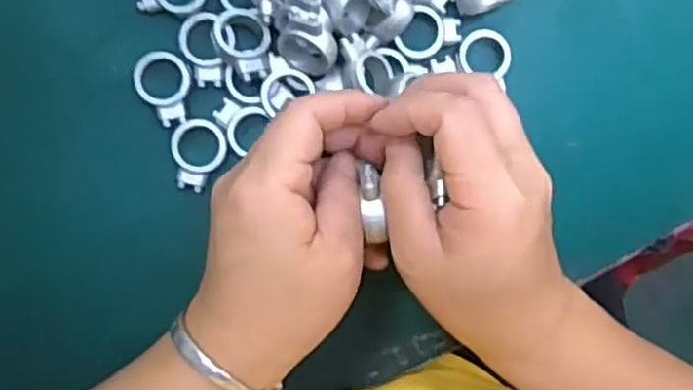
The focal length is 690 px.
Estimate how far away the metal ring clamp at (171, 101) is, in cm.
32.8
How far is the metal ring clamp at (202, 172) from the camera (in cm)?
33.2
